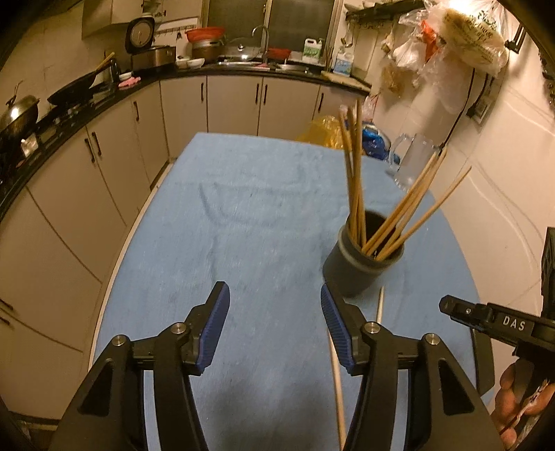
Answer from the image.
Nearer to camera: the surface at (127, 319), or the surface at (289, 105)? The surface at (127, 319)
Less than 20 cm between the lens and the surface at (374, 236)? No
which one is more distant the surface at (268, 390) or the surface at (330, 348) The surface at (330, 348)
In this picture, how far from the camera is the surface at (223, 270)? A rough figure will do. 28 cm
